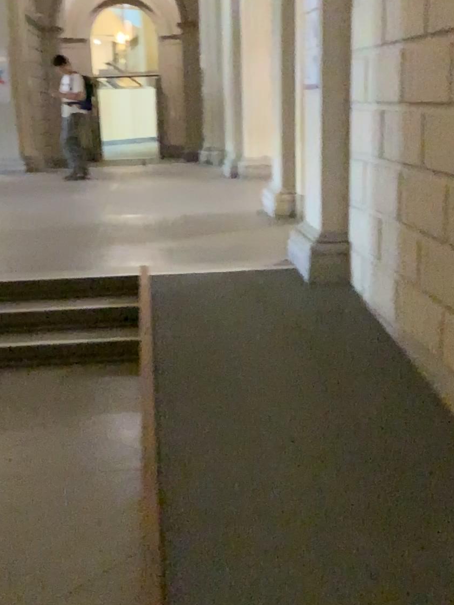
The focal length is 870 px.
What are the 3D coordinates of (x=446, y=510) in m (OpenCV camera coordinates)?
(0.74, 0.70, 2.96)

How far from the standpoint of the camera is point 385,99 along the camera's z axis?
14.3ft

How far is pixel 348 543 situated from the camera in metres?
2.80

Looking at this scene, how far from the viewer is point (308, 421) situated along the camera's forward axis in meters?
3.62

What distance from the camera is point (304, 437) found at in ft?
11.4

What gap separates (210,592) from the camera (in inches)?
101

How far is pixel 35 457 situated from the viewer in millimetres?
3799

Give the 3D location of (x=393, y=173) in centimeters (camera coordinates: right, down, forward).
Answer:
(81, -63, 426)

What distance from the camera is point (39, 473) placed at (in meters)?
3.63

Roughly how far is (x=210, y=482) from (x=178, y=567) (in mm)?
528

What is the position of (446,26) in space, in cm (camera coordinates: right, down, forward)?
(86, -109, 347)

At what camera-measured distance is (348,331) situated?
4.58 m

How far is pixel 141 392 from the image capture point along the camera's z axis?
372 centimetres
